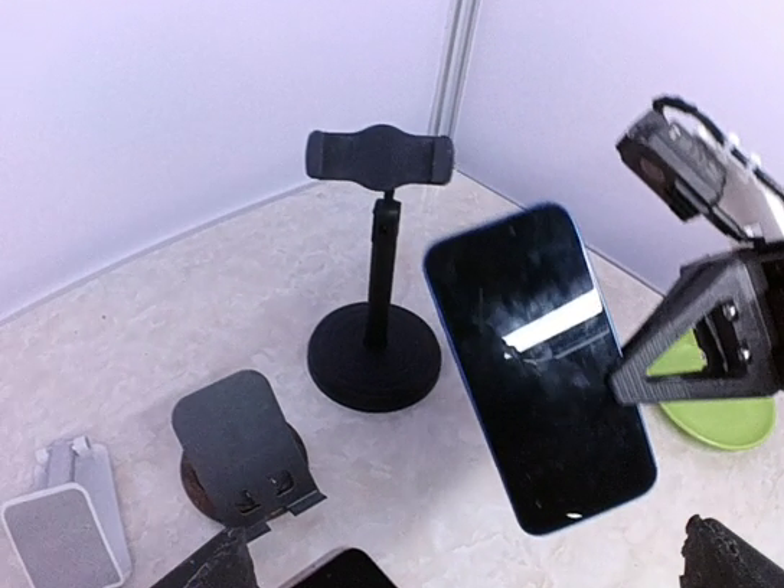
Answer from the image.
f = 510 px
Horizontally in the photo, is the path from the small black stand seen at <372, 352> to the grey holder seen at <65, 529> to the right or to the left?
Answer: left
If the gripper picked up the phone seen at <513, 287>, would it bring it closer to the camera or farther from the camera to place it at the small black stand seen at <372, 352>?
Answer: farther
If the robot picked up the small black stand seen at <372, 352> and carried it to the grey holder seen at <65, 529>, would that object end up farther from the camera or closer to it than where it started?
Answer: closer
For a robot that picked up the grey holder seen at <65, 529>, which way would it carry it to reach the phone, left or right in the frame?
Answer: right
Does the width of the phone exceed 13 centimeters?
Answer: no
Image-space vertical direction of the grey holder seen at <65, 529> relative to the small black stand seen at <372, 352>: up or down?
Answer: down
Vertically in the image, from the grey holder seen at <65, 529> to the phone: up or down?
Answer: up
